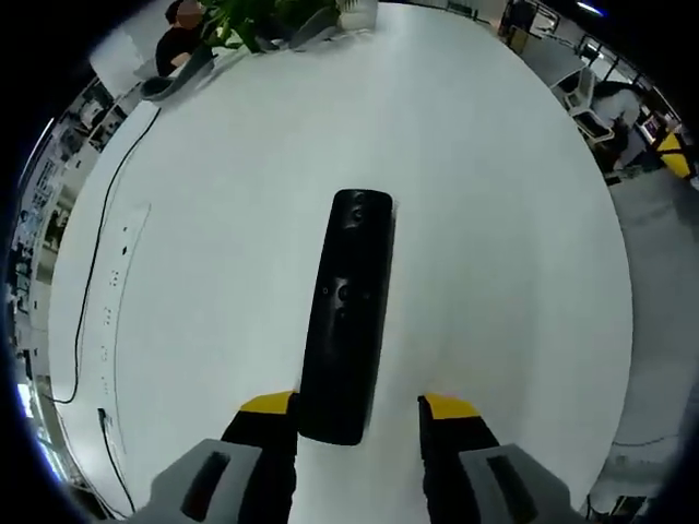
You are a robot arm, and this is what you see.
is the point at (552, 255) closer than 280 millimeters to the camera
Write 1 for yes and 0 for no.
1
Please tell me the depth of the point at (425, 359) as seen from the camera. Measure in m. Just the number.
0.126
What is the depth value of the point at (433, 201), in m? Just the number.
0.150
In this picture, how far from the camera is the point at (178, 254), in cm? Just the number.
14.4
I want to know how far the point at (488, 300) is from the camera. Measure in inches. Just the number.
5.3
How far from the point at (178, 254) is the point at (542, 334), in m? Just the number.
0.288
